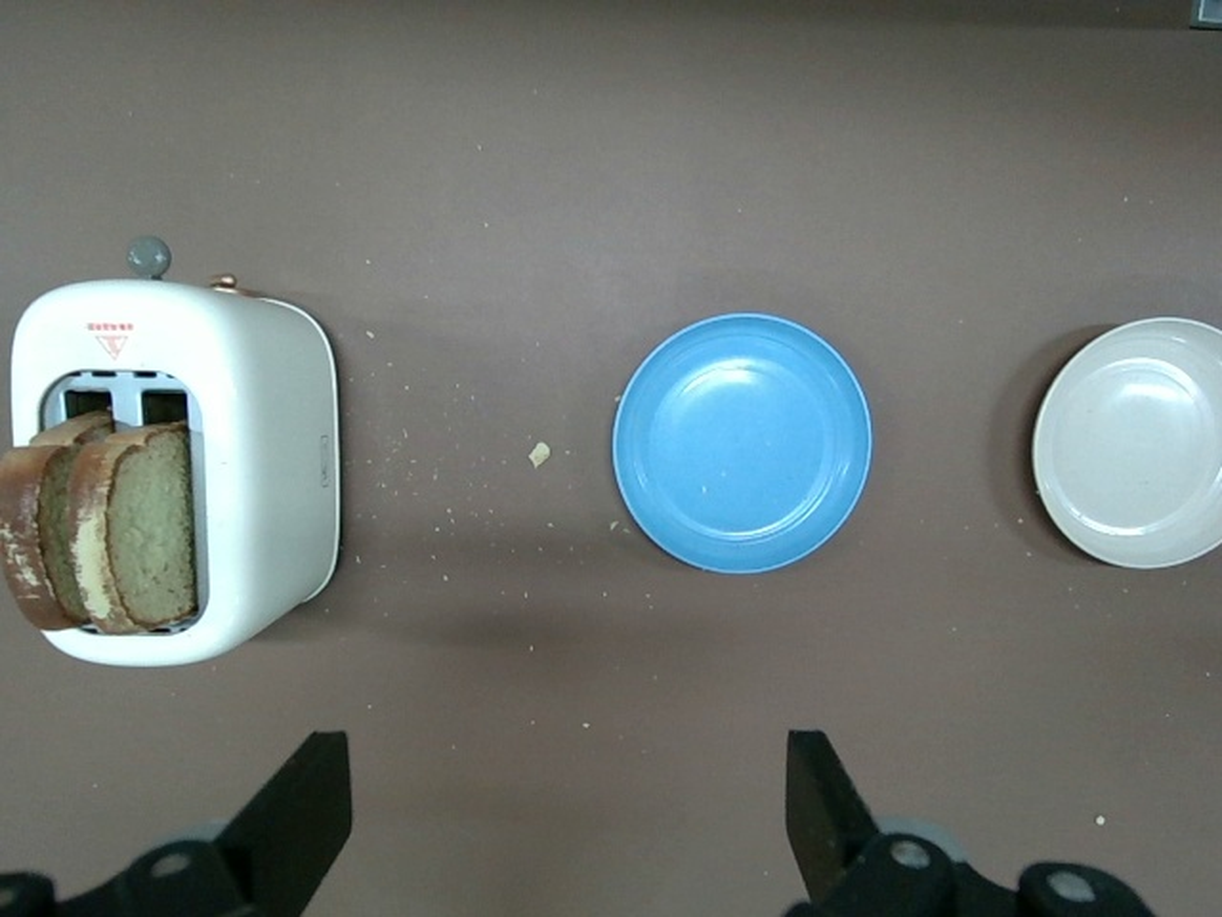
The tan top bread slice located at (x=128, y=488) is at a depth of 366 mm.
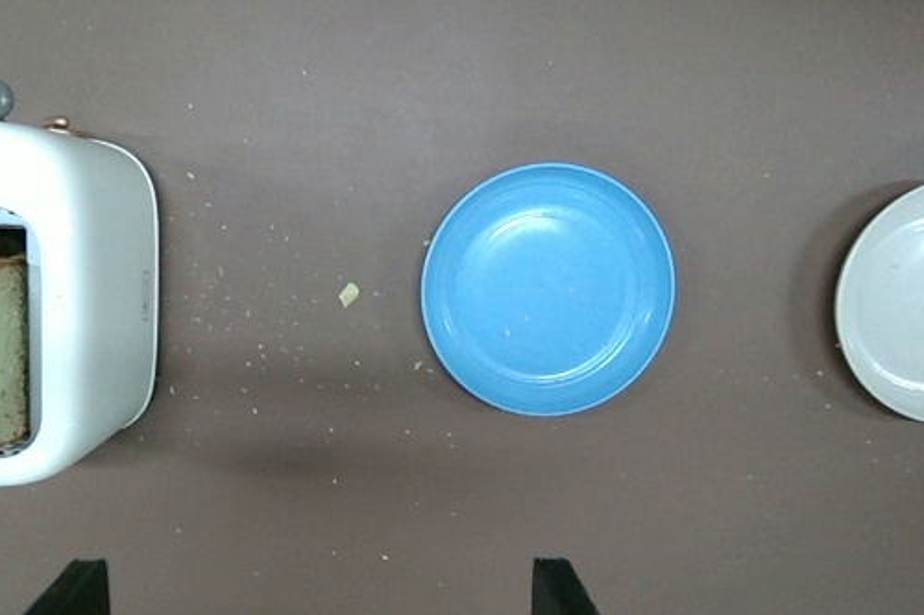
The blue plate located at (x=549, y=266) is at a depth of 572 mm.
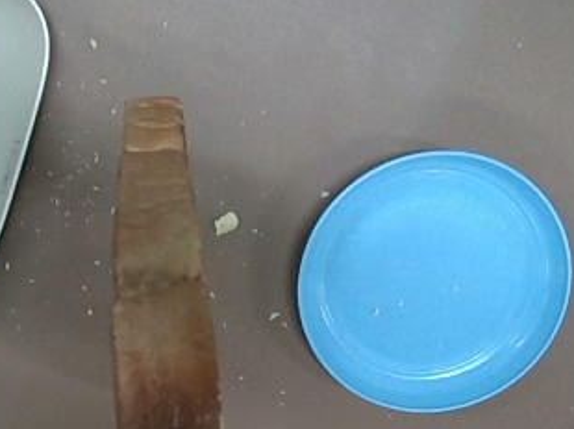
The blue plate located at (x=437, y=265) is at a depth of 531 mm.
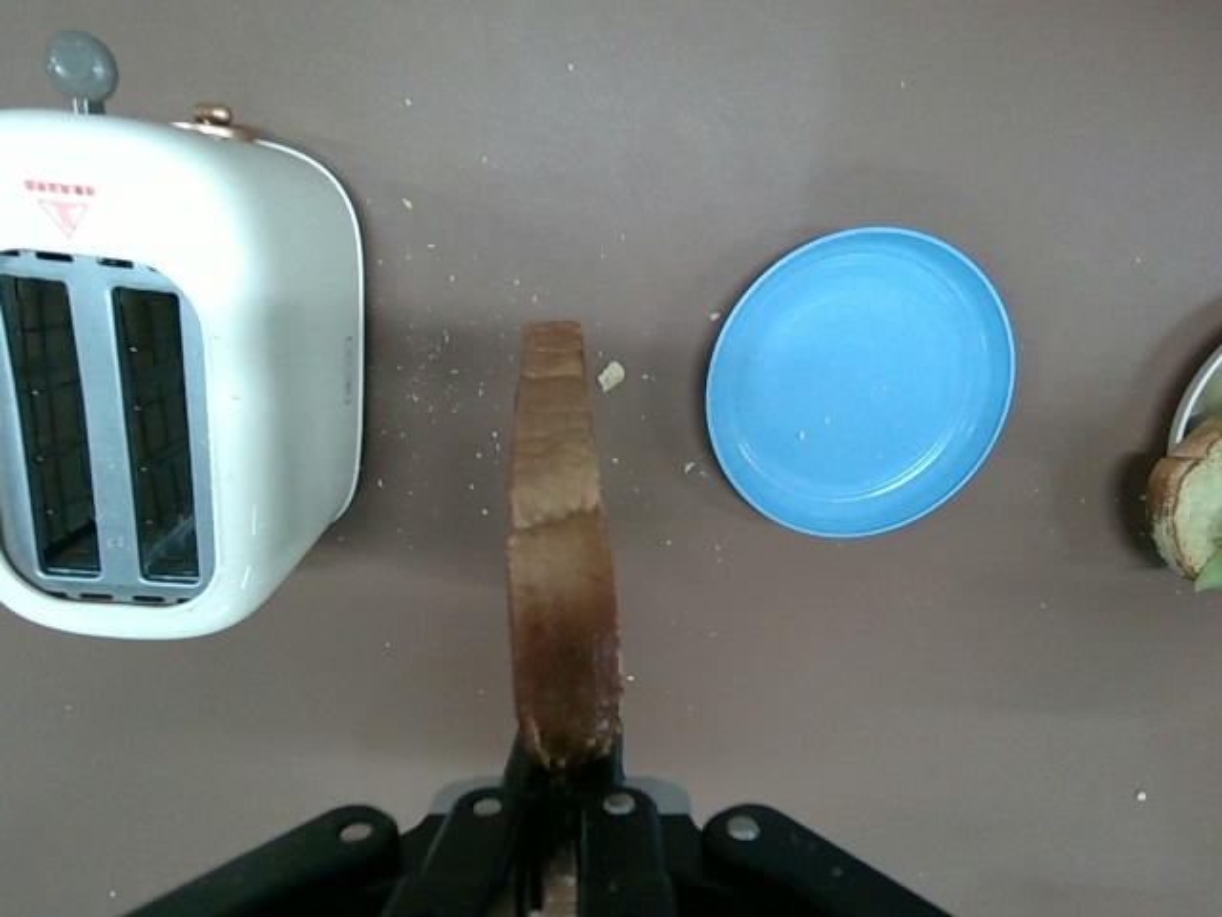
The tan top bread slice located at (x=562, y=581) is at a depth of 129 mm.
